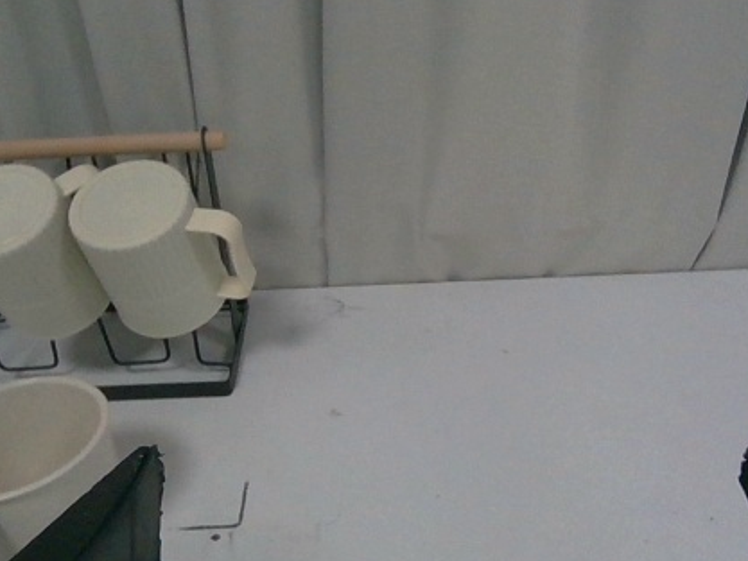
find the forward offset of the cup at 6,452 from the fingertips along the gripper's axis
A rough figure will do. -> Roughly 229 mm.
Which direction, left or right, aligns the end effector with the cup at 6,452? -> Left.
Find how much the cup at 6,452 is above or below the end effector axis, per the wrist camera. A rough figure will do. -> Down by 215 mm.
